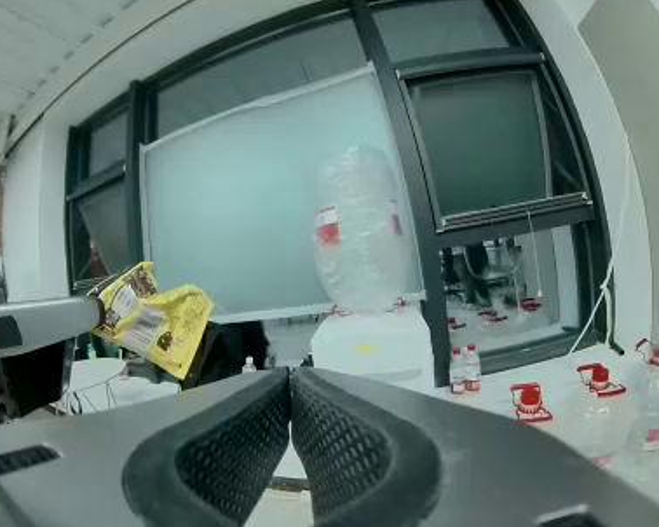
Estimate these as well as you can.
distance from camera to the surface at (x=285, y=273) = 4.8 feet
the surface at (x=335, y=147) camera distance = 4.5 feet
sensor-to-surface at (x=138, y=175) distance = 5.1 feet
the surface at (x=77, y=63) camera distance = 3.9 feet
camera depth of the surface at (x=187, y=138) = 5.0 feet
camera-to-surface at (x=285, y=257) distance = 4.8 feet
